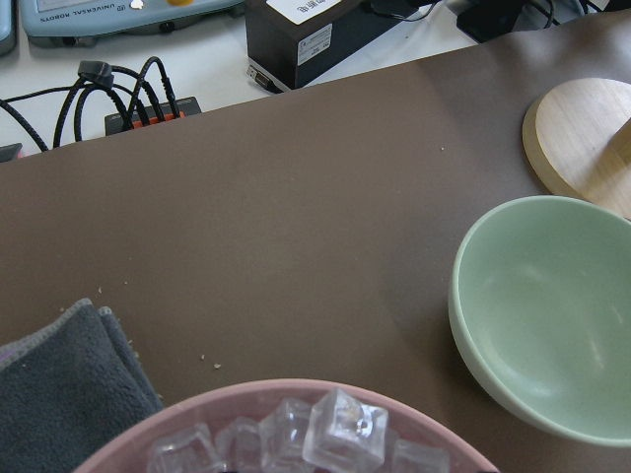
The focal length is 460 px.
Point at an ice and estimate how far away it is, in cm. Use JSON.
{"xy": [345, 442], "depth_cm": 16.9}
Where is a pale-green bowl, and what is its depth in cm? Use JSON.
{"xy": [539, 291], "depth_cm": 28.5}
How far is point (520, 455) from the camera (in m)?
0.248
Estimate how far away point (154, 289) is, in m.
0.282
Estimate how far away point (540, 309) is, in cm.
28.2
